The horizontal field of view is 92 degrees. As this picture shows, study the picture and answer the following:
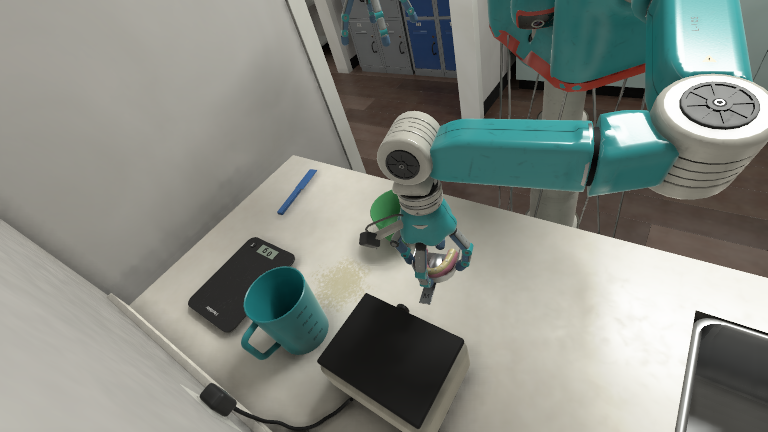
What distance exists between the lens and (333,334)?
2.396 ft

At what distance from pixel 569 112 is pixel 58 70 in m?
1.154

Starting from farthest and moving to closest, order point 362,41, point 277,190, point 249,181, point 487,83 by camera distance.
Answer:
point 362,41
point 487,83
point 249,181
point 277,190

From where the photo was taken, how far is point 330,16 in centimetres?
338.3

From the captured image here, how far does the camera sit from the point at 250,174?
1236 mm

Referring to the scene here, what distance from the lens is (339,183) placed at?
105.5 centimetres

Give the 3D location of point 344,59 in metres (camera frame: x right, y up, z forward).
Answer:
(-0.386, 1.528, 3.660)

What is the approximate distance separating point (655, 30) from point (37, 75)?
1076 mm

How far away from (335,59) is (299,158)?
9.478 ft

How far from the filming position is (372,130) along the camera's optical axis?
2.925 m

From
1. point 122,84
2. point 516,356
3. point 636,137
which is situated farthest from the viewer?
point 122,84

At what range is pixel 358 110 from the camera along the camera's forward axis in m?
3.197

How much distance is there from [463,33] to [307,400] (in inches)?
87.95

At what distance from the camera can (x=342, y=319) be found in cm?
74.9

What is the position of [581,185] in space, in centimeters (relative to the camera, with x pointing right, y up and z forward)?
(20.1, 3.1, 38.1)

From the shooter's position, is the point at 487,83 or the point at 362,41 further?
the point at 362,41

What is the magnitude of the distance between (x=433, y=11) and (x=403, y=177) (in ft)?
9.433

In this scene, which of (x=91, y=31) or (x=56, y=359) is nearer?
(x=56, y=359)

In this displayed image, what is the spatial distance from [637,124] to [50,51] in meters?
1.043

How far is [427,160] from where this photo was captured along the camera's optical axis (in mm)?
420

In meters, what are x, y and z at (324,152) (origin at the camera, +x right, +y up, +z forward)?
(-0.236, 0.252, 1.488)

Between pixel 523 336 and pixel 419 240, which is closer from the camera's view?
pixel 419 240

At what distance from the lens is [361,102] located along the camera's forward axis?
129.19 inches
